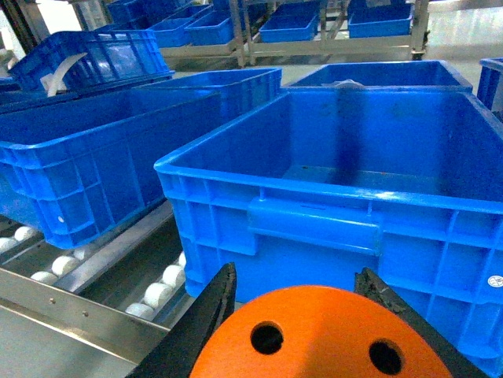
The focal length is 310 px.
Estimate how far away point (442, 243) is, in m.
0.227
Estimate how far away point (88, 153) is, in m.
0.468
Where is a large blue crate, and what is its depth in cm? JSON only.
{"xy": [432, 75], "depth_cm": 92.5}
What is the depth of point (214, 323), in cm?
6.6
